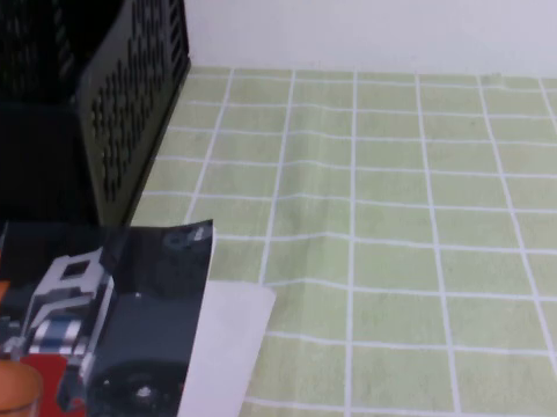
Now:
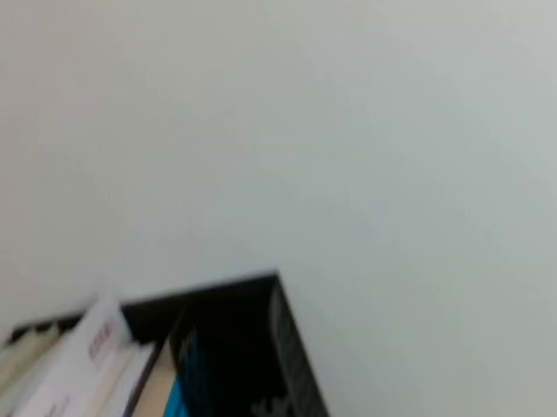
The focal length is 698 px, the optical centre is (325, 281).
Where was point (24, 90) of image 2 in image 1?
out of view
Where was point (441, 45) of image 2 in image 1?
out of view
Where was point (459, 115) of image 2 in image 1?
out of view
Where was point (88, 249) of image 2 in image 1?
out of view
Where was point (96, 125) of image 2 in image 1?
out of view
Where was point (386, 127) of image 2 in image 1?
out of view
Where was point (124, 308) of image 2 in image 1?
out of view
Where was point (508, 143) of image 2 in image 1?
out of view
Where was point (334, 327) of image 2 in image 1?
out of view
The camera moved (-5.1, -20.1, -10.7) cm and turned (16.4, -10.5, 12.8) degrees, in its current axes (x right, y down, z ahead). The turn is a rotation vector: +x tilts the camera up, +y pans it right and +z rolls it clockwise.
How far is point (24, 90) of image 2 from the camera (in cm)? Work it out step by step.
Same point in image 1: out of view, so can't triangulate
Depth by eye: about 53.6 cm
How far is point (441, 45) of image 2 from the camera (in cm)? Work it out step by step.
Same point in image 1: out of view, so can't triangulate
Depth by eye: about 49.9 cm
